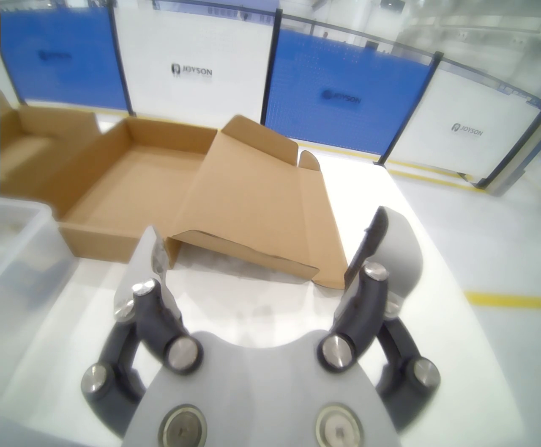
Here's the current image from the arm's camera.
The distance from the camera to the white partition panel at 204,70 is 193.9 centimetres.
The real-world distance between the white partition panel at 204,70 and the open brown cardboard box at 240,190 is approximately 217.9 centimetres.
